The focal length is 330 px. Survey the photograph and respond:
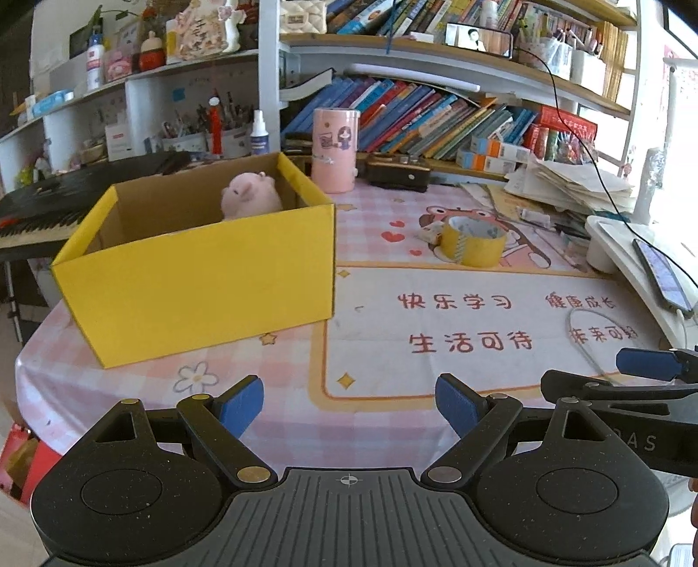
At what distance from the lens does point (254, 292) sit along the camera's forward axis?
26.4cm

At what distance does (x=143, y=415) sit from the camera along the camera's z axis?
7.6 cm

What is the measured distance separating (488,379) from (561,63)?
2.448 feet

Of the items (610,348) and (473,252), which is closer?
(610,348)

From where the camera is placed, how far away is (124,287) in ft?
0.69

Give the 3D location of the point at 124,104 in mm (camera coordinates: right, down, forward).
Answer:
(-789, -686, 772)

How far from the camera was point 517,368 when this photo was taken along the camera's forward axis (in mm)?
276

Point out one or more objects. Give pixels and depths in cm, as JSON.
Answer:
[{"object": "pink tin", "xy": [334, 148], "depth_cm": 54.5}, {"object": "yellow box", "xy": [205, 279], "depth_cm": 23.7}, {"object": "desk mat", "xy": [436, 323], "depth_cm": 32.2}, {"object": "pink soft toy", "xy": [251, 196], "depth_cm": 31.1}]

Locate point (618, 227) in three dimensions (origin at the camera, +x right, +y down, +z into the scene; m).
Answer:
(0.467, -0.129, 0.416)

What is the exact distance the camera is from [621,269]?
35.5 cm

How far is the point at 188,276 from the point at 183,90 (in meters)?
0.95

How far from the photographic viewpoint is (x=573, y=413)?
0.248 feet

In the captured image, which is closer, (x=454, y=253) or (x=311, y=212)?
(x=311, y=212)

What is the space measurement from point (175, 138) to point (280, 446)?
34.61 inches

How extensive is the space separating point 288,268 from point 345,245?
18.7 cm

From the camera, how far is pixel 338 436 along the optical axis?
22.4 cm

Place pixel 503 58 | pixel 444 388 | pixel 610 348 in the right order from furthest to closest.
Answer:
pixel 503 58
pixel 610 348
pixel 444 388

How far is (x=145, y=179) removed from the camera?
33.8cm
